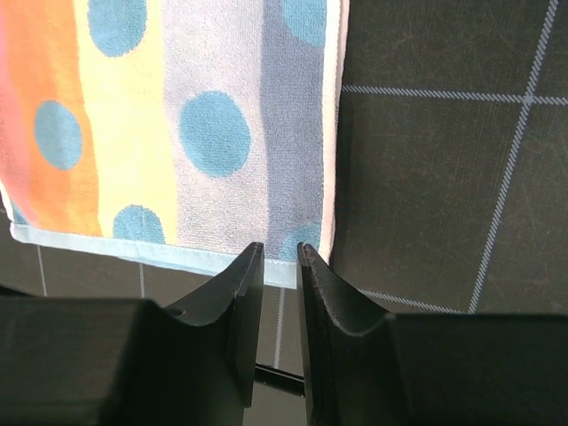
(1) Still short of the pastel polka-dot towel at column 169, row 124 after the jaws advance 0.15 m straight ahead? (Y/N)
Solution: N
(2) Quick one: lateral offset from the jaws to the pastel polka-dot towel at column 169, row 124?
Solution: left: 6.6 cm
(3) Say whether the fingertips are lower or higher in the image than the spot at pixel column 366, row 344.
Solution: higher
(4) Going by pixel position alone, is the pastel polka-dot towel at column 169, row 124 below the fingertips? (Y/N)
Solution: N
